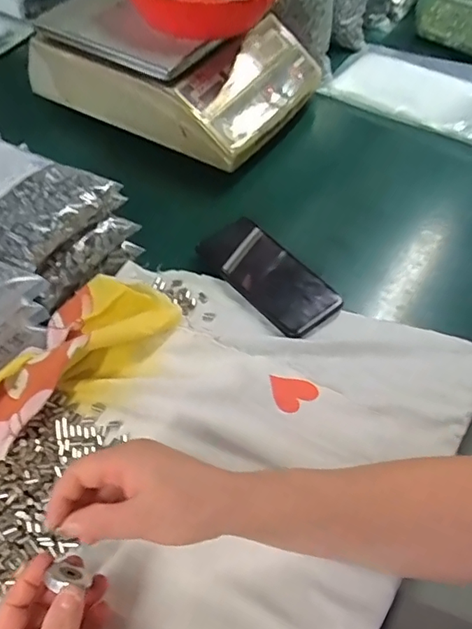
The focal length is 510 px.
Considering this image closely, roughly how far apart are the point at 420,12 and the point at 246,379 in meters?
0.804

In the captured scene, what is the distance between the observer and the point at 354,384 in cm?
49.1

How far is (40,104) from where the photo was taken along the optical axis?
0.812 m

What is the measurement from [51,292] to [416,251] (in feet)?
1.339

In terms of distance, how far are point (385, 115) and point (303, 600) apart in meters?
0.699

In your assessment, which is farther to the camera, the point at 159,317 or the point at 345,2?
the point at 345,2

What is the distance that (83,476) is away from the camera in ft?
0.971

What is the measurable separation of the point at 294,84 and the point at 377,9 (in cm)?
30.7

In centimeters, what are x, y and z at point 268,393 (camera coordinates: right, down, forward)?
(3.0, 7.7, 47.9)

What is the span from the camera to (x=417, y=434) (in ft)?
1.499

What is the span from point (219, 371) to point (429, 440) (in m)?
0.202

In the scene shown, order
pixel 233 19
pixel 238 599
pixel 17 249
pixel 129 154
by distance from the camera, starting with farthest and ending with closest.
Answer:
pixel 129 154
pixel 233 19
pixel 17 249
pixel 238 599

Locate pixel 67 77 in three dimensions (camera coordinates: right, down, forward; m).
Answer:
(-0.216, -0.292, 0.719)

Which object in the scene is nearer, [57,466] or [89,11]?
[57,466]

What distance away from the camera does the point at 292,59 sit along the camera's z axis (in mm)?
801

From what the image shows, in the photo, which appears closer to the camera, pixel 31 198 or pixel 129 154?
pixel 31 198

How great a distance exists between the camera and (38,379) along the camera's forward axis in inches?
16.71

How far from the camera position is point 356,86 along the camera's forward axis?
868 millimetres

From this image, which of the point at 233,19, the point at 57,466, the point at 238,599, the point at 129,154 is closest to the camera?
the point at 238,599

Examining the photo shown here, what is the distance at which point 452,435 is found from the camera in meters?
0.460

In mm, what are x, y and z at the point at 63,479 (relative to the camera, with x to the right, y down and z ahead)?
(-105, 100, 294)

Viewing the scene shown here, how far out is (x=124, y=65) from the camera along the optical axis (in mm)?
676

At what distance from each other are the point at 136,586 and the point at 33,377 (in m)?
0.195
